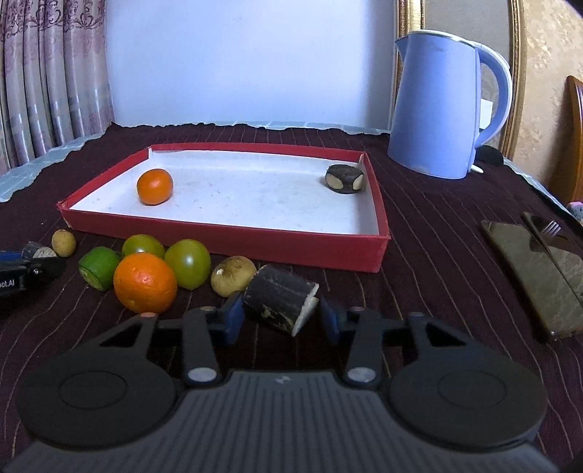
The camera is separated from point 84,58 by 812 mm.
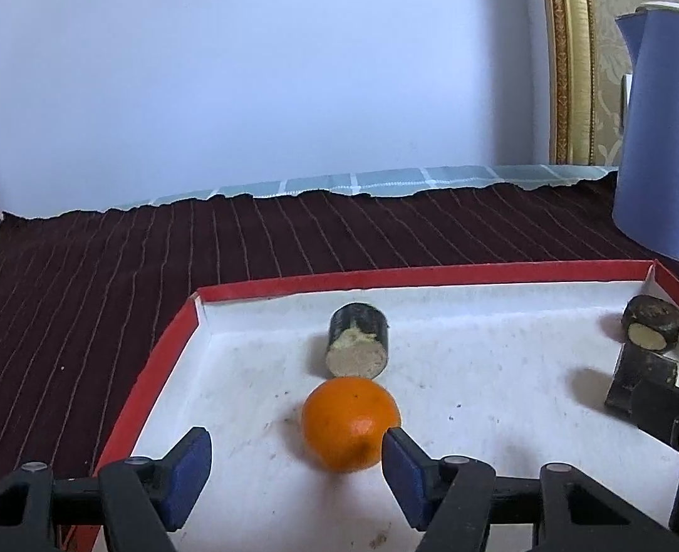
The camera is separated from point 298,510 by 180 mm.
